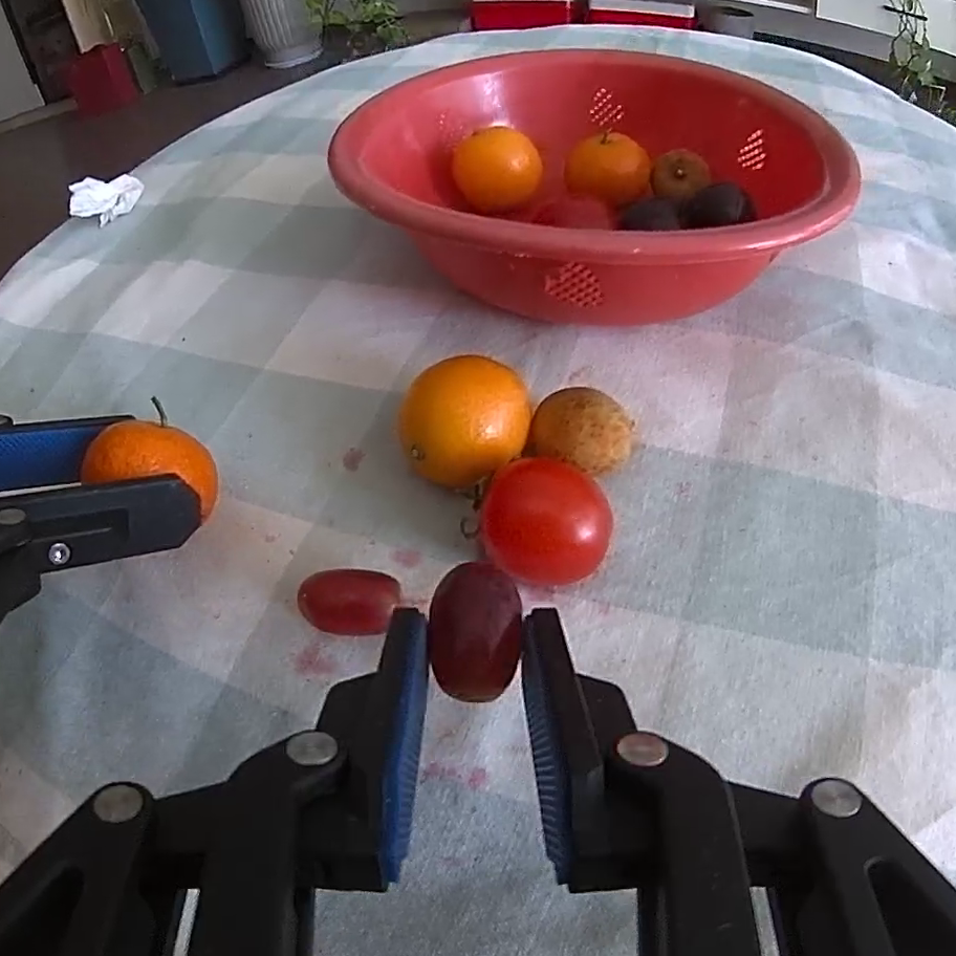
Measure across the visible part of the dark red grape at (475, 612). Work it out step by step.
Physical size ≈ 2.8 cm
Edges: (475, 561), (475, 702)
Size in the image = 702 − 561 = 141 px
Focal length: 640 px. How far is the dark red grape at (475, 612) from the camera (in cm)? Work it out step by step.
Distance = focal length × physical size / size in the image = 640 × 2.8 / 141 = 12.7 cm
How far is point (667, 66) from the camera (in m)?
0.255
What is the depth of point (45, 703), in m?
0.154
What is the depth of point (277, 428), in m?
0.211
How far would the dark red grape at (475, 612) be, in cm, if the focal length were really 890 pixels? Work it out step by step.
Distance = focal length × physical size / size in the image = 890 × 2.8 / 141 = 17.7 cm
